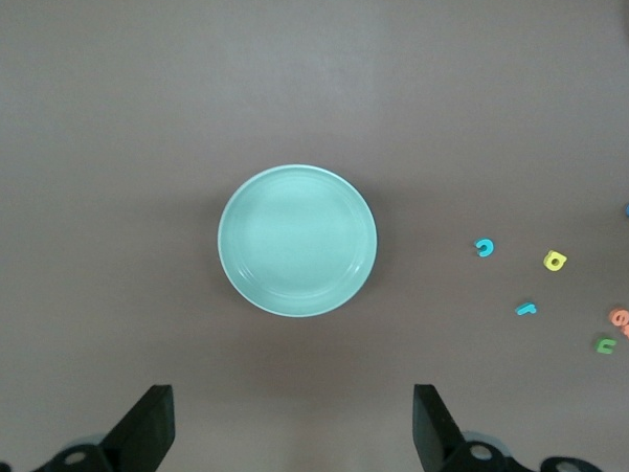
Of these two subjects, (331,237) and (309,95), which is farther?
(331,237)

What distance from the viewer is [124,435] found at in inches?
4.60

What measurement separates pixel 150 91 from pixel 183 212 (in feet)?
0.486

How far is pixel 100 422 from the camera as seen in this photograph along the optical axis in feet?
1.944

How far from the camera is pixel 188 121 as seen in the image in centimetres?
48.8

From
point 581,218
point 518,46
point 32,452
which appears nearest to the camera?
point 518,46

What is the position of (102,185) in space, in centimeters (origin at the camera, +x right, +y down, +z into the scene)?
(-26.3, -6.2, 50.5)

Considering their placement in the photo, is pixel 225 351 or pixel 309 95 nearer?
pixel 309 95

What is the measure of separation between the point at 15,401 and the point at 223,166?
17.96 inches

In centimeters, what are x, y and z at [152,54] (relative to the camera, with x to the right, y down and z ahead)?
(-18.6, -20.8, 46.8)

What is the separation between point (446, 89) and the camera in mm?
488

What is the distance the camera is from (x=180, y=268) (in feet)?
1.757

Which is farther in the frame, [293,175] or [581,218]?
[581,218]

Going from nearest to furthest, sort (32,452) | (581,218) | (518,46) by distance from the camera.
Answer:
1. (518,46)
2. (581,218)
3. (32,452)

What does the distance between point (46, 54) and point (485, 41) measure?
507mm

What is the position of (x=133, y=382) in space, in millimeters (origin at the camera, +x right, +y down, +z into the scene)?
(-258, 209, 577)

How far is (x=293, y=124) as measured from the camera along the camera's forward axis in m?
0.493

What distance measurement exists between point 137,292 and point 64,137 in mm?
211

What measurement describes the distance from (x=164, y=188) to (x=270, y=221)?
0.137 metres

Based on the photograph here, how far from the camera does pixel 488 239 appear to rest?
1.766 feet

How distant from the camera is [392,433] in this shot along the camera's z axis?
61.5cm

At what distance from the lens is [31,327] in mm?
550

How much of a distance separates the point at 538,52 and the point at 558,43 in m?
0.025
